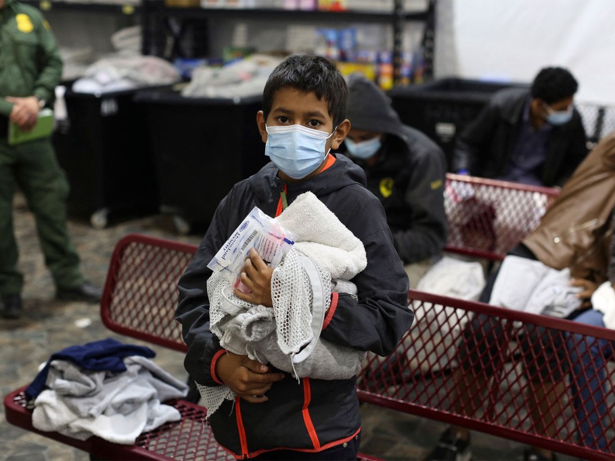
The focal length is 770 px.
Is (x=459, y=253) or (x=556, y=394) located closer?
(x=556, y=394)

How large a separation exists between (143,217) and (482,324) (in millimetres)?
4175

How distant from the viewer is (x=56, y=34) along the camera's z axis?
25.5 ft

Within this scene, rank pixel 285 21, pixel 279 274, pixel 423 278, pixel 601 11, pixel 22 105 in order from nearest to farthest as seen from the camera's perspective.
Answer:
1. pixel 279 274
2. pixel 423 278
3. pixel 22 105
4. pixel 601 11
5. pixel 285 21

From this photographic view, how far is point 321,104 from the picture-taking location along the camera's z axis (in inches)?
68.5

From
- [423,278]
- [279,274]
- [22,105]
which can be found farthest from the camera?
[22,105]

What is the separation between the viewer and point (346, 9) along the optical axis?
5.89 meters

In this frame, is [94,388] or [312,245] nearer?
[312,245]

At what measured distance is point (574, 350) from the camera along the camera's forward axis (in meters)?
2.34

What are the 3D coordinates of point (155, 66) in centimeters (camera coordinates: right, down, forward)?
(-122, -132, 620)

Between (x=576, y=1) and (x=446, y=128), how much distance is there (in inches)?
52.1

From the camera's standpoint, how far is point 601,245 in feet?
10.1

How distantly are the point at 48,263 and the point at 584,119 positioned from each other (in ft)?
12.0

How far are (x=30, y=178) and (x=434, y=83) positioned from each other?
3062 mm

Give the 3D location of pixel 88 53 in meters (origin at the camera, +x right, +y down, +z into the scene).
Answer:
(-1.92, -1.55, 6.76)

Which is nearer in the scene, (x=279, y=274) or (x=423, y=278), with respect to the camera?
(x=279, y=274)

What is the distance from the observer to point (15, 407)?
8.13 ft

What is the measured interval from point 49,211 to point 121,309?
5.34ft

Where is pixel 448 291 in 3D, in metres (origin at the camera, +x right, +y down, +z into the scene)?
(0.56, 0.25, 3.08)

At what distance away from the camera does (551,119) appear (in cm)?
419

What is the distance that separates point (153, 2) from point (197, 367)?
536 centimetres

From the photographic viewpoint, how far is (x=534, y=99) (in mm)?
4156

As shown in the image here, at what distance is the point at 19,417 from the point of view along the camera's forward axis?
248cm
